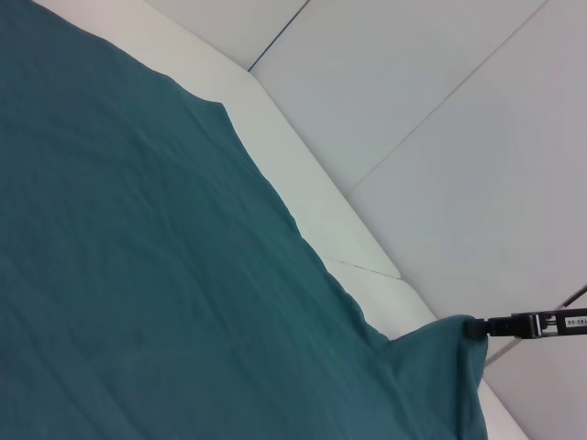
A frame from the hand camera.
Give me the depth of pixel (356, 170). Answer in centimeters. 102.3 centimeters
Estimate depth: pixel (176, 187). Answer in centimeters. 53.4 centimeters
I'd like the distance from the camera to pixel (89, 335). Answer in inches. 12.4 inches
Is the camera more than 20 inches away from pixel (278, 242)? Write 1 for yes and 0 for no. 1
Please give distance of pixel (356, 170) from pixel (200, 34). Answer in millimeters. 387 millimeters
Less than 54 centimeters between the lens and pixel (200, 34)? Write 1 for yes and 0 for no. 0
